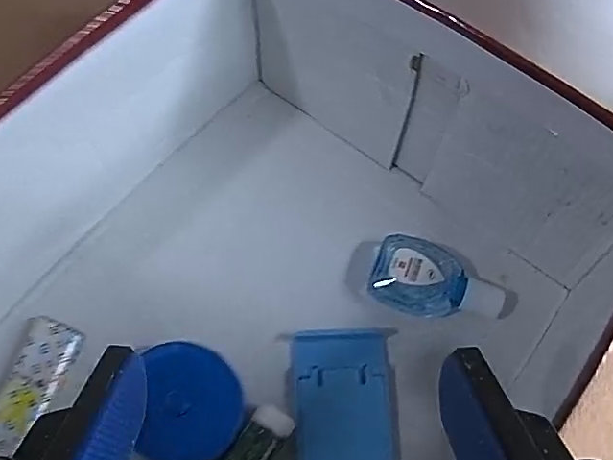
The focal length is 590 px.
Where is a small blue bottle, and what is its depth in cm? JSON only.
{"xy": [418, 276], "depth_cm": 23.2}
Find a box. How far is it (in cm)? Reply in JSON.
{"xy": [194, 172], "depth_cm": 27.4}
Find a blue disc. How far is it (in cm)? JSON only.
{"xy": [194, 410], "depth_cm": 20.9}
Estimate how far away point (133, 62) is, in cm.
21.3
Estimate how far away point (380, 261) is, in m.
0.24
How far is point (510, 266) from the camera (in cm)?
24.9
